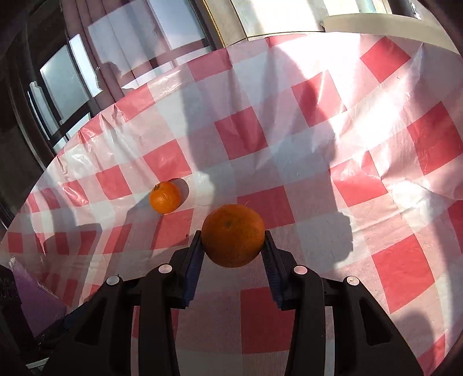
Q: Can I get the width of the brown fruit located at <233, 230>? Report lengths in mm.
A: 38 mm.
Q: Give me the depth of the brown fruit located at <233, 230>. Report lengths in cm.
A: 9.9 cm.
